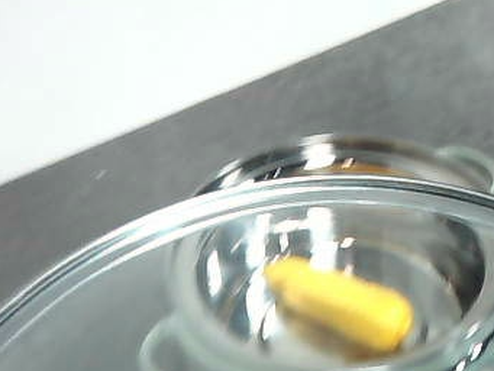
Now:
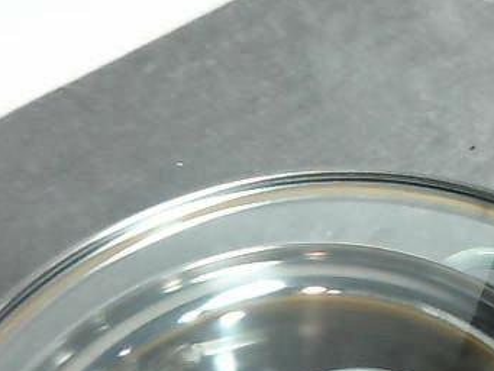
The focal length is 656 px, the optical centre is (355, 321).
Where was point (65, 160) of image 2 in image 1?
[222, 132]
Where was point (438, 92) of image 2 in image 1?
[470, 102]
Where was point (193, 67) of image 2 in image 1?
[307, 83]
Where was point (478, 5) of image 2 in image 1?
out of view
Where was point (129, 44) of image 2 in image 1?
[268, 69]
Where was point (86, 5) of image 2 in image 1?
[244, 41]
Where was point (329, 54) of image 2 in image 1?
[399, 78]
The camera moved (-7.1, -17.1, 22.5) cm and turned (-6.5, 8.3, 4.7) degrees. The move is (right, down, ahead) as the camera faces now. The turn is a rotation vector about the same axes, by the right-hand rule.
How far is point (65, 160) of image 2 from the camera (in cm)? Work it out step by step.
In image 1: (222, 132)
Lens distortion: small
With the camera's turn undone = (222, 132) rotated by (6.5, -8.3, -4.7) degrees = (92, 55)
Disparity in y = 55 - 160 = -105 px
Pixels from centre = 55 - 321 = -266 px
Depth = (focal length * move down - pixels from centre * move ahead) / disparity = (656 * (-17.1) - (-266) * 22.5) / (-105) = (-11217.6 - (-5985)) / (-105) = -5232.6 / (-105) = 49.8 cm
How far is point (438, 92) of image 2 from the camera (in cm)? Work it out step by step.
In image 1: (470, 102)
Lens distortion: small
With the camera's turn undone = (470, 102) rotated by (6.5, -8.3, -4.7) degrees = (355, 14)
Disparity in x = 355 - 438 = -83 px
Pixels from centre = 355 - 355 = 0 px
Depth = (focal length * move right - pixels from centre * move ahead) / disparity = (656 * (-7.1) - 0 * 22.5) / (-83) = (-4657.6 - 0) / (-83) = -4657.6 / (-83) = 56.1 cm
